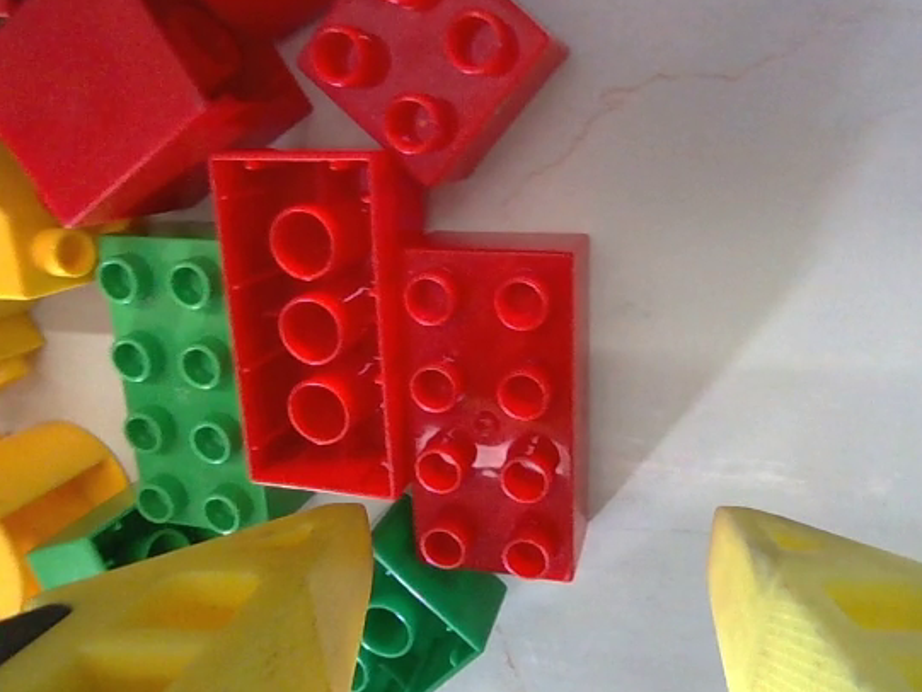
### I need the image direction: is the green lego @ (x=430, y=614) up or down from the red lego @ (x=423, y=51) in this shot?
down

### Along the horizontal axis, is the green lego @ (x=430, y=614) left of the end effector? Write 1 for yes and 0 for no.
1

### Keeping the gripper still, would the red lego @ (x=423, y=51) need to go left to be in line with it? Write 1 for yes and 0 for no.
0

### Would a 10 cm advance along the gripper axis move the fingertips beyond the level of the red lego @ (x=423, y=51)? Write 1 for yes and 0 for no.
1

